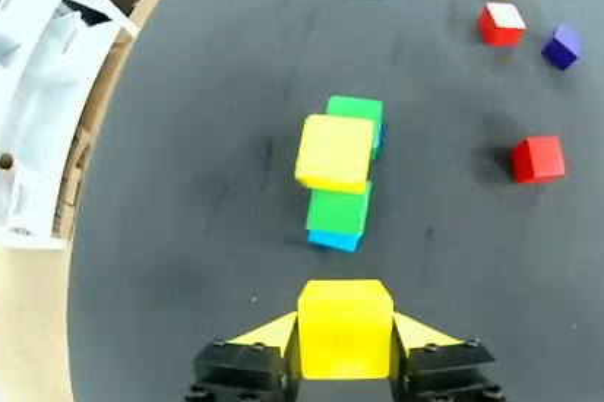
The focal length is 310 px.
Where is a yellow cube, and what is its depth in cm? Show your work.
Pixel: (335, 149)
Edge pixels: (328, 189), (340, 117)
Span in pixels = √((340 − 328)² + (189 − 117)²) = 73 px
Real span ≈ 3.4 cm
Distance = focal length × real span ÷ span in pixels = 310 × 3.4 ÷ 73 = 14.4 cm
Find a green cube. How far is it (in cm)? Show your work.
Pixel: (335, 212)
Edge pixels: (310, 202), (367, 209)
Span in pixels = √((367 − 310)² + (209 − 202)²) = 57 px
Real span ≈ 3.1 cm
Distance = focal length × real span ÷ span in pixels = 310 × 3.1 ÷ 57 = 16.9 cm
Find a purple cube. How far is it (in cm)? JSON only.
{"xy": [562, 48], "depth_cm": 20.5}
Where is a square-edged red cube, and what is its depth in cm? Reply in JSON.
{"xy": [537, 157], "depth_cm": 18.9}
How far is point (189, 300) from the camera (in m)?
0.222
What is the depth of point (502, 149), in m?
0.221
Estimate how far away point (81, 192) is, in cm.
24.4
